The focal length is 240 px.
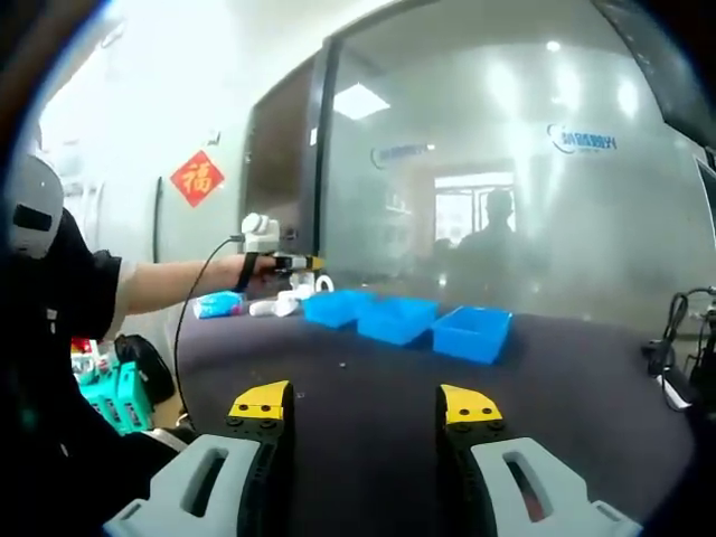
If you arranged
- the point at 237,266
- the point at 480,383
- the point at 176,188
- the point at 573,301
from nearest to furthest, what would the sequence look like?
the point at 480,383 → the point at 237,266 → the point at 573,301 → the point at 176,188

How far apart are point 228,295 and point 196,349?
0.802ft

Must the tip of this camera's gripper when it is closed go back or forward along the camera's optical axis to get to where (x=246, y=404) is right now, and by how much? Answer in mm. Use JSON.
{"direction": "back", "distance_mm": 46}

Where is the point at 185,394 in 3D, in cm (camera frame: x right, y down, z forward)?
(-24.5, 15.7, 21.4)

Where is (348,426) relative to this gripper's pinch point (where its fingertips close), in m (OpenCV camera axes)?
(-0.033, 0.098, 0.079)

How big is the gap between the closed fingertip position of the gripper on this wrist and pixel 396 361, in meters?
0.236

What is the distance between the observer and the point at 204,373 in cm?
27.5

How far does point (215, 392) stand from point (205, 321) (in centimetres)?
34.5

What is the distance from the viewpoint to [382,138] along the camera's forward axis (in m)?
0.793

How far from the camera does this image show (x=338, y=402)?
0.819ft

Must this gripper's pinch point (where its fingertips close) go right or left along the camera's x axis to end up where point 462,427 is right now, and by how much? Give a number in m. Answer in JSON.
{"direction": "right", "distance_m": 0.022}

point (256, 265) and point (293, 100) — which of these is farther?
point (293, 100)

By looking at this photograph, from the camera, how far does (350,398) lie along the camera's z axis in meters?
0.257

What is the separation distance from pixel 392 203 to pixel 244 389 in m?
0.731

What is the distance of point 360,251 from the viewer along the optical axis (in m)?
0.935

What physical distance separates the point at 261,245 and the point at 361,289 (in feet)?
1.909

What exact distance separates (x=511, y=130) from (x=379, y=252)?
24.68 inches

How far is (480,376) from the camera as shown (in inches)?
11.18

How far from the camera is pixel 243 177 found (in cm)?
157.7

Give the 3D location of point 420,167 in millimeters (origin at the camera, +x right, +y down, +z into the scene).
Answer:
(167, -361, 717)

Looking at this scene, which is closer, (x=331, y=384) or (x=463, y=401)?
(x=463, y=401)

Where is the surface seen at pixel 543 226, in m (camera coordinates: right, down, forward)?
(0.469, -0.134, 0.507)

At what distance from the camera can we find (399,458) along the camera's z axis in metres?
0.162

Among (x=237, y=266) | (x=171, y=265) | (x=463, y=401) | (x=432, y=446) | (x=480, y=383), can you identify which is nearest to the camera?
(x=463, y=401)

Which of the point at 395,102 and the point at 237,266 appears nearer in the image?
the point at 237,266

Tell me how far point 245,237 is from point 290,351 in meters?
0.228

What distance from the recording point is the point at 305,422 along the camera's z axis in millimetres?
210
